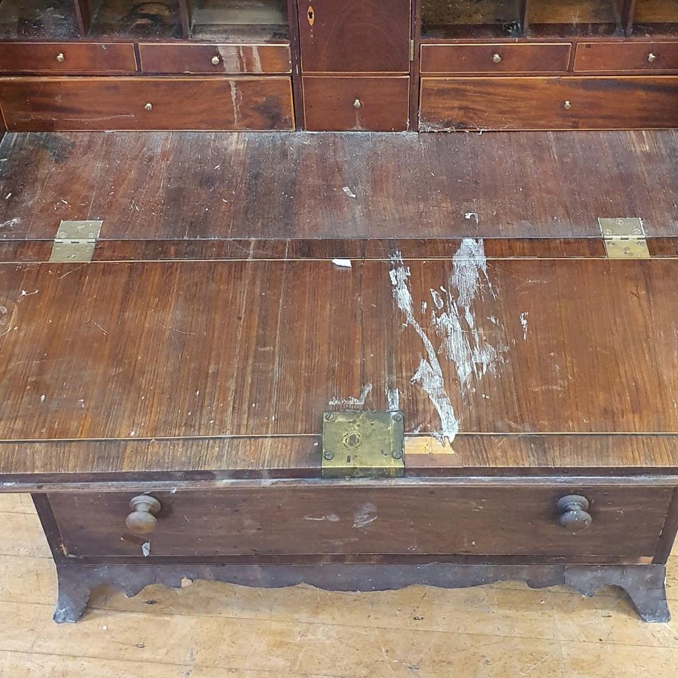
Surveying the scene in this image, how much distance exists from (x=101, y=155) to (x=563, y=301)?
0.93 meters

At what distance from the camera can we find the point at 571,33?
5.76ft

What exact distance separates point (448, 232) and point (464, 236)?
28 mm

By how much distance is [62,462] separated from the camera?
1441 millimetres

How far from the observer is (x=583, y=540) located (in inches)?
70.5

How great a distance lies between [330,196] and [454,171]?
0.25 m

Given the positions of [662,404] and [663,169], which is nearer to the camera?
[662,404]

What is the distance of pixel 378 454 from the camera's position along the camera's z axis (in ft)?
4.67

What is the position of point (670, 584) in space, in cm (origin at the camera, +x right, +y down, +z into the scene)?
(70, 52, 203)

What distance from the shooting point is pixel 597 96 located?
1.82 m

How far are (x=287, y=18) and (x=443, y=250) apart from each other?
533 mm

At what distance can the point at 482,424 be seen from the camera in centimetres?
145

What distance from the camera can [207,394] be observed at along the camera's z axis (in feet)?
4.92

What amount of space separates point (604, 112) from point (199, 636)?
1.34 m

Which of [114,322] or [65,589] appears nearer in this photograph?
[114,322]

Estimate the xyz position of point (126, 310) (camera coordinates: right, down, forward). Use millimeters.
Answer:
(-359, -49, 1613)

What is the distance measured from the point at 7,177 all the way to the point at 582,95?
112 cm

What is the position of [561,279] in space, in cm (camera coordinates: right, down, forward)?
(39, -10, 163)

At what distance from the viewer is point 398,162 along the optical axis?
1.82 meters

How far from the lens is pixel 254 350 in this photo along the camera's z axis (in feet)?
5.08
